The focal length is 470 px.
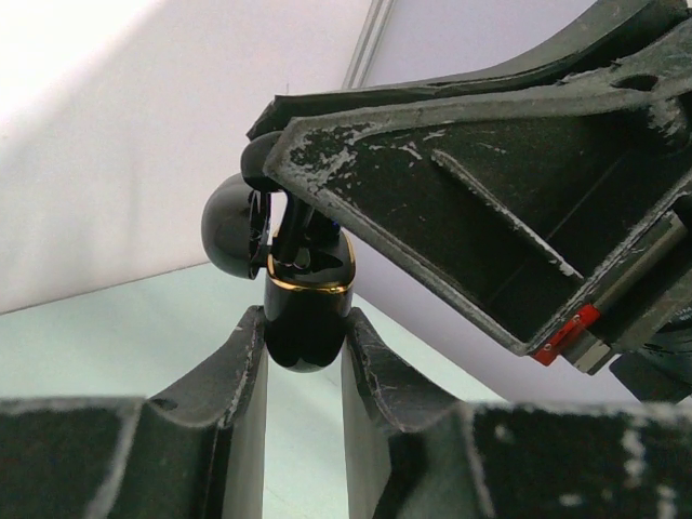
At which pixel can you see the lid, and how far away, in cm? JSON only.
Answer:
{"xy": [230, 227], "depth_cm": 13.9}

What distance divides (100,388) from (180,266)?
0.975 feet

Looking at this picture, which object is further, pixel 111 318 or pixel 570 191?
pixel 111 318

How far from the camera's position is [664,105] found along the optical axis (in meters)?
0.11

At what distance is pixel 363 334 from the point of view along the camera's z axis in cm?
12.5

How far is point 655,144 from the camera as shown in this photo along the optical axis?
0.11 metres

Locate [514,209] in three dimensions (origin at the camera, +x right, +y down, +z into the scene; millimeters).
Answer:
(41, -12, 117)

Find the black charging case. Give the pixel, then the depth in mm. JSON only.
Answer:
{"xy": [308, 308], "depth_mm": 124}

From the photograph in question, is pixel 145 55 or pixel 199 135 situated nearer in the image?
pixel 145 55

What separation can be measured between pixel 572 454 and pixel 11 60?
56.8 centimetres

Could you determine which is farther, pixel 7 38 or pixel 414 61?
pixel 414 61

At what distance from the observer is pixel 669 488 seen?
3.6 centimetres

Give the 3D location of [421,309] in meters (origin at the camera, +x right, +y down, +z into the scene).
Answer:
(0.143, 0.098, 0.915)

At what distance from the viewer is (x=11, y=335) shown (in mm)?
528

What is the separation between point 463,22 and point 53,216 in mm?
697

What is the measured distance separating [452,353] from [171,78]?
2.187 feet

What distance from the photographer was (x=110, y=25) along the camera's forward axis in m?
0.49

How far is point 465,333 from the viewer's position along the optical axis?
876 millimetres

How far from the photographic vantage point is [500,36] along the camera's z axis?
0.76 meters
